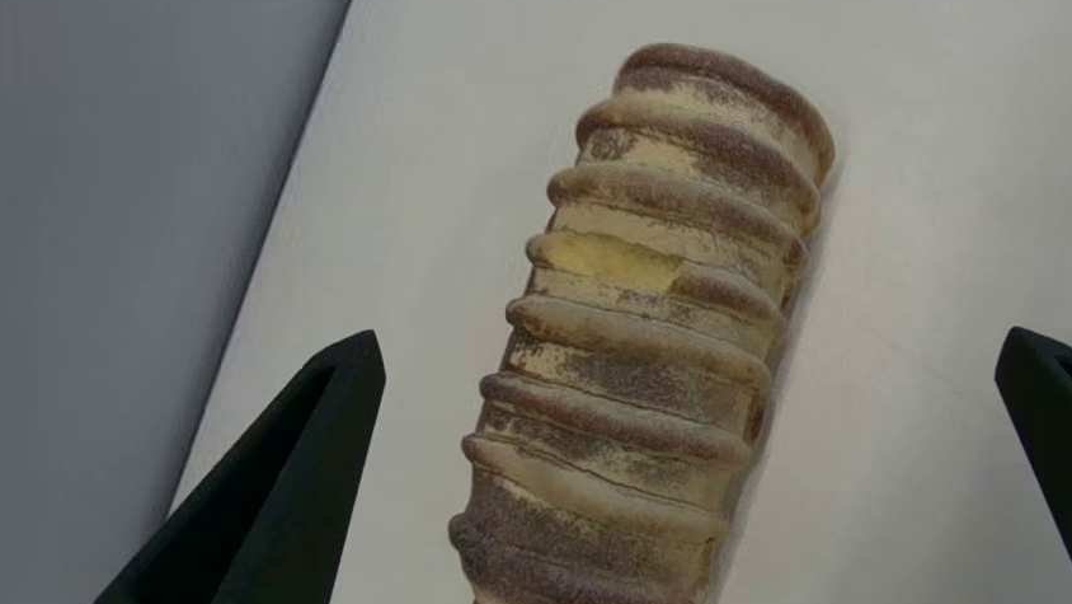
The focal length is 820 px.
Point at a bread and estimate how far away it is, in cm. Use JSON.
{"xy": [607, 446], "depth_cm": 18.3}
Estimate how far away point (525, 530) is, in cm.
18.8
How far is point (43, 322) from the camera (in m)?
0.217
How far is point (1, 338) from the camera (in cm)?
20.8
